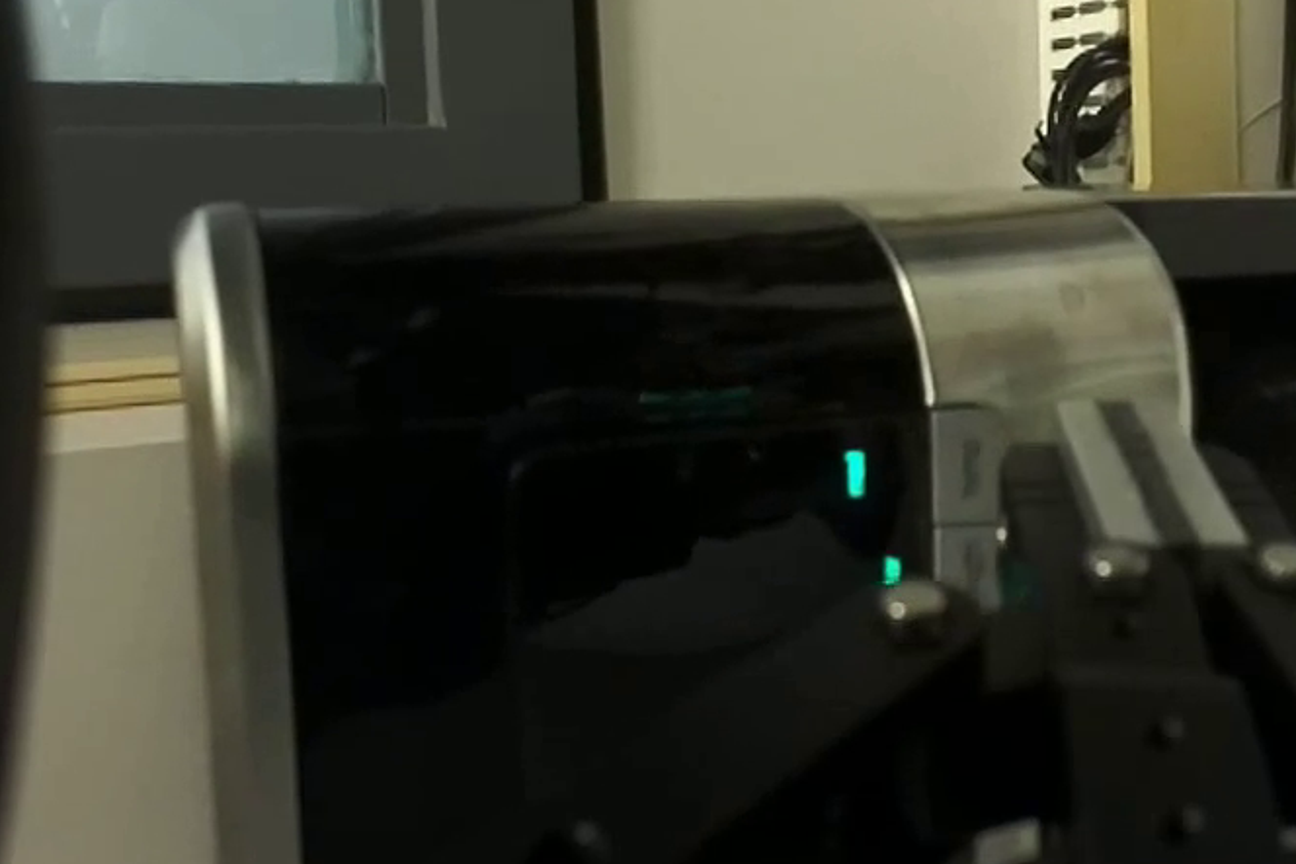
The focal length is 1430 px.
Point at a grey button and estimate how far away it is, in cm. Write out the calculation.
Pixel: (963, 422)
Edge pixels: (967, 408), (967, 523)
Apparent size = 523 - 408 = 115 px
Actual size: about 1.6 cm
Depth = focal length * actual size / apparent size = 1430 * 1.6 / 115 = 19.9 cm
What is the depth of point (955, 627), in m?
0.118
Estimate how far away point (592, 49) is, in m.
0.553
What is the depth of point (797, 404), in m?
0.188
